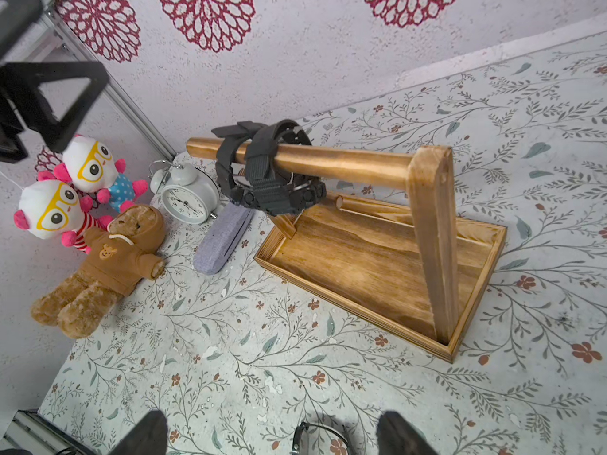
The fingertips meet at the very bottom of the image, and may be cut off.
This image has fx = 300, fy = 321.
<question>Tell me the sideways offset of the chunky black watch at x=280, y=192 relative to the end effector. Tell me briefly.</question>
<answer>Roughly 0.4 centimeters right.</answer>
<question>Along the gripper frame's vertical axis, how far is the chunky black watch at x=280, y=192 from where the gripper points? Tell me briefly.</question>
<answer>Target offset 3.1 centimeters up.</answer>
